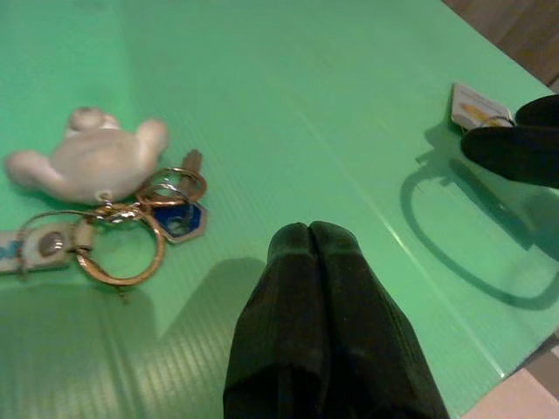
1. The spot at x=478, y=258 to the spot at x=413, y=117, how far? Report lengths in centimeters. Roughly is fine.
10 cm
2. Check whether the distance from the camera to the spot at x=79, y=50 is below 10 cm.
no
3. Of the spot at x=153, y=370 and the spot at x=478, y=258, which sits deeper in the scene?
the spot at x=478, y=258
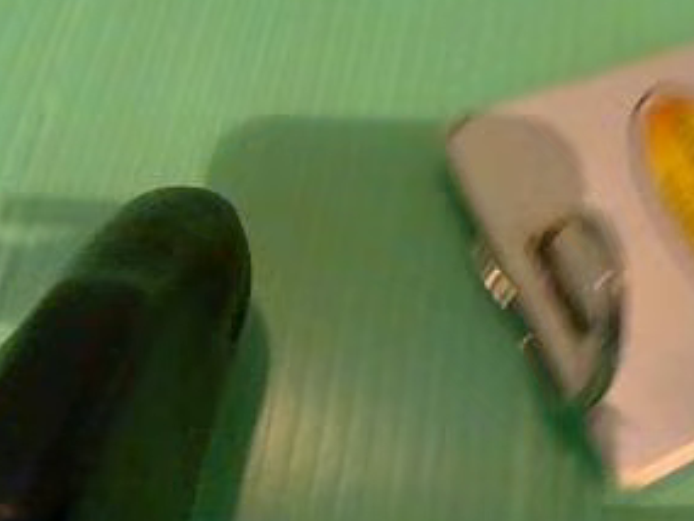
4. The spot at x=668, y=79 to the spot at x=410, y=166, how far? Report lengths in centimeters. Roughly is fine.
4 cm
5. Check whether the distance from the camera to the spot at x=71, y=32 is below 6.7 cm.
no
